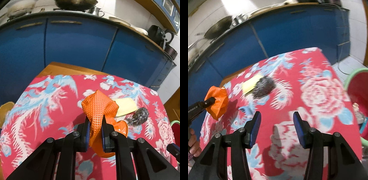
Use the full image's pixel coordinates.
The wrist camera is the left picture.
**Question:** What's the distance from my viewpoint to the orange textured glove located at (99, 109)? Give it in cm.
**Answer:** 10.5

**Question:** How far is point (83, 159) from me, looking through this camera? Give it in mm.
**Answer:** 127

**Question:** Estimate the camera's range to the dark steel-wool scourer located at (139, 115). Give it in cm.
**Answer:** 19.5

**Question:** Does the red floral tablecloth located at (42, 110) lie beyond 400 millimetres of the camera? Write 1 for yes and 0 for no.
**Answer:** 0

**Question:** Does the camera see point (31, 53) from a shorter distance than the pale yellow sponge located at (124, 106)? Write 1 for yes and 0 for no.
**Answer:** 0

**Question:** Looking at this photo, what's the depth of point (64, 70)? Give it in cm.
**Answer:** 32.3

